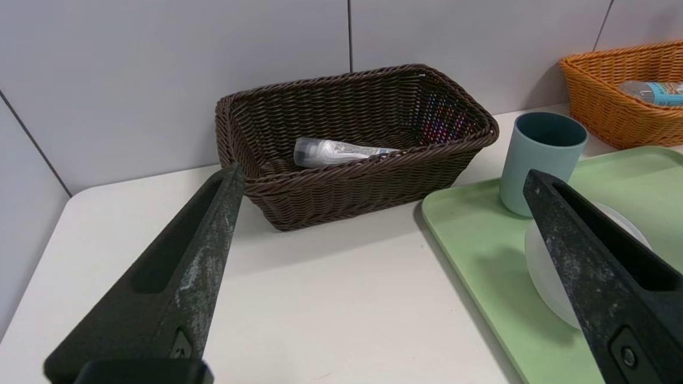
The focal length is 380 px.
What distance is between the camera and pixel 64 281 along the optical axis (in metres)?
0.402

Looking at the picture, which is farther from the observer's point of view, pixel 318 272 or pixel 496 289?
pixel 318 272

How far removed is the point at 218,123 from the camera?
433 mm

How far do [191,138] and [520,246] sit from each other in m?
0.432

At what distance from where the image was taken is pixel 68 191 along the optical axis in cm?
52.1

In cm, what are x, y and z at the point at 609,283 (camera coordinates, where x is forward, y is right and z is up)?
(8.0, 5.9, -2.0)

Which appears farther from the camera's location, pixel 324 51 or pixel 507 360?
pixel 324 51

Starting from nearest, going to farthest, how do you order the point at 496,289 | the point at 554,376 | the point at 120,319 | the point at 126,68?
the point at 120,319 < the point at 554,376 < the point at 496,289 < the point at 126,68

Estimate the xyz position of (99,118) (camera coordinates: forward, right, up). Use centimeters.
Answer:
(46.9, -29.6, 9.0)

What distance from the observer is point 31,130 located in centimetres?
45.9

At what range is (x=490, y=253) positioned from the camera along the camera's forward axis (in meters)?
0.392

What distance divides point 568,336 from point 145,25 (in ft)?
1.715

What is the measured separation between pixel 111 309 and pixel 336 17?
1.500 feet

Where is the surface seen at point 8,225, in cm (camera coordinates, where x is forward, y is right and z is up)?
(39.9, -34.3, -3.5)

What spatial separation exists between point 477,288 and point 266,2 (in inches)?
15.13

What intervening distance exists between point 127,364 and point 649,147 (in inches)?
25.19

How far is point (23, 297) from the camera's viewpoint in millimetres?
389

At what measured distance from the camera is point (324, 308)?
358 mm

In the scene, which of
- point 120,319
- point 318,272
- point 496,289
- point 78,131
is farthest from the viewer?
point 78,131

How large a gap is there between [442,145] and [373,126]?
0.186 m

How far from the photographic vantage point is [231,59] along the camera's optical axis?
46.3cm

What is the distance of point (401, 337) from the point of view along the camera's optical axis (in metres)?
0.330

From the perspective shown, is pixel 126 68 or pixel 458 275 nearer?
pixel 458 275
